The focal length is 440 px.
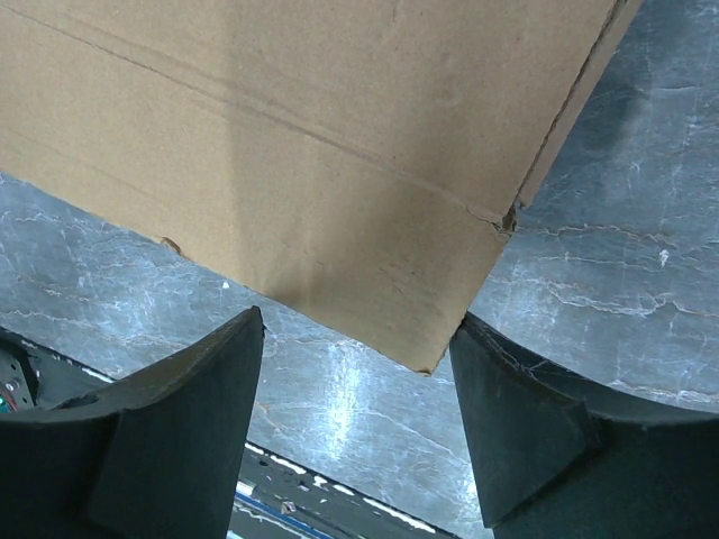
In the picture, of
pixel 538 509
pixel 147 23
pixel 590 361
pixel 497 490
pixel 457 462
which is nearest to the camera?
pixel 538 509

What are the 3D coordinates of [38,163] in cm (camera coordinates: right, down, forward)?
(-11.8, -4.0, 16.0)

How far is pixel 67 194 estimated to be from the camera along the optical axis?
0.530 feet

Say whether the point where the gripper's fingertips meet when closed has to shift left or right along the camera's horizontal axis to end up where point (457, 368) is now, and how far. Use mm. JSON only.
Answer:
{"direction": "right", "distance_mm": 33}

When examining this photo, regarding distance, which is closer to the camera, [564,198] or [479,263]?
[479,263]

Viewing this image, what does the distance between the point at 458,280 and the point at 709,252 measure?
0.101 m

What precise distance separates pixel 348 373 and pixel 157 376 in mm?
161

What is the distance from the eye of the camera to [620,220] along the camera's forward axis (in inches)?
6.24

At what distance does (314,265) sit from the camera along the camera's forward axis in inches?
5.37

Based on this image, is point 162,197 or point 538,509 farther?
point 162,197

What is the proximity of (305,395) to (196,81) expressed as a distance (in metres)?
0.190

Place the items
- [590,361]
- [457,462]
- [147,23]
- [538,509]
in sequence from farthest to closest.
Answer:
[457,462]
[590,361]
[147,23]
[538,509]

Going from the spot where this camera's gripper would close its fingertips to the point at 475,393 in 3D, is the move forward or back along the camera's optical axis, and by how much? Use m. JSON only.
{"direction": "back", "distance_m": 0.033}

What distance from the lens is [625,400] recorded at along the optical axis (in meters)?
0.075

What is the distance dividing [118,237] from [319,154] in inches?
7.90

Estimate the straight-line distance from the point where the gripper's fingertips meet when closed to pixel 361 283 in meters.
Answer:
0.021

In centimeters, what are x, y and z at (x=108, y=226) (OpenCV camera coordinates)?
(-15.3, -2.7, 26.6)

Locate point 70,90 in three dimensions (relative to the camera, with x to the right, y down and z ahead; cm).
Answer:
(-9.4, -5.8, 14.0)

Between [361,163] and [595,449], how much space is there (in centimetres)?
8.4

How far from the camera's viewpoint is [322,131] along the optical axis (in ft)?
0.382

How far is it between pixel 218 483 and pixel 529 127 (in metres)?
0.108

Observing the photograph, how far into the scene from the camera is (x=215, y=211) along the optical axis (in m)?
0.141

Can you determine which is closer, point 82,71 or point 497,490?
point 497,490

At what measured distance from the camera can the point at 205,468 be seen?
94mm

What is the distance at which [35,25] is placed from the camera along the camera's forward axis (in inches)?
5.32

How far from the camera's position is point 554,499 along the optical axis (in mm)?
72

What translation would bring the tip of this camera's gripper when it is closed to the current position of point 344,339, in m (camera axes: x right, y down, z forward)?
(-0.006, 0.020, 0.083)
